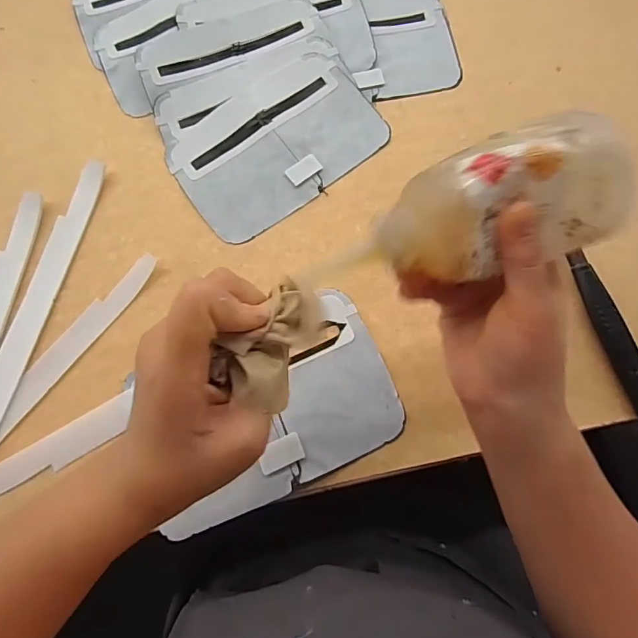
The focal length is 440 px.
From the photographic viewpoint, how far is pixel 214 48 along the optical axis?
1.361ft

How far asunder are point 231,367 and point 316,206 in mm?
235

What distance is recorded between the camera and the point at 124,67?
41.8 cm

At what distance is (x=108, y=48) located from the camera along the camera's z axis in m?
0.418

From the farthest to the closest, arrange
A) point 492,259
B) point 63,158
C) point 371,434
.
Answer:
point 63,158 → point 371,434 → point 492,259

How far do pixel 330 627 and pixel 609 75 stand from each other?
516mm

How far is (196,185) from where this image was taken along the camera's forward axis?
0.393m

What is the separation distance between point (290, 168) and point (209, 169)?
0.077m

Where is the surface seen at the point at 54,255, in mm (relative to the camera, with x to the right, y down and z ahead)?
(-234, -58, 376)

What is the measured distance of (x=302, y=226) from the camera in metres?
0.391

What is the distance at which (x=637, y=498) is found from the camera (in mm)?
907

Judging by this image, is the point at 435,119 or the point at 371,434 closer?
the point at 371,434

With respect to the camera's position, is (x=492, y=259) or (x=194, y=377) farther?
(x=492, y=259)

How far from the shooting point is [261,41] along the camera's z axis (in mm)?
421

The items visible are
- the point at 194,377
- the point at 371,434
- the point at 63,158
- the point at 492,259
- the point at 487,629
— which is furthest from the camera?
the point at 63,158

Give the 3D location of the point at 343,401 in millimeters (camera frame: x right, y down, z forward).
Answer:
(18, 60, 354)

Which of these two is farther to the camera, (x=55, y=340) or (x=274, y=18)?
(x=274, y=18)

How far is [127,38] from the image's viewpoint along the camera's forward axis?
0.421 m

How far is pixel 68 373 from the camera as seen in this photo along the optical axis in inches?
14.09

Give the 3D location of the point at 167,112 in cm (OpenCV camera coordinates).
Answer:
(-14.9, -20.4, 40.2)

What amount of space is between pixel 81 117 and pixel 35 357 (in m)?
0.239

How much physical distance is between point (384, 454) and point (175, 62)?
1.348 ft

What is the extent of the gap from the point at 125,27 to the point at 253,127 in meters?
0.189
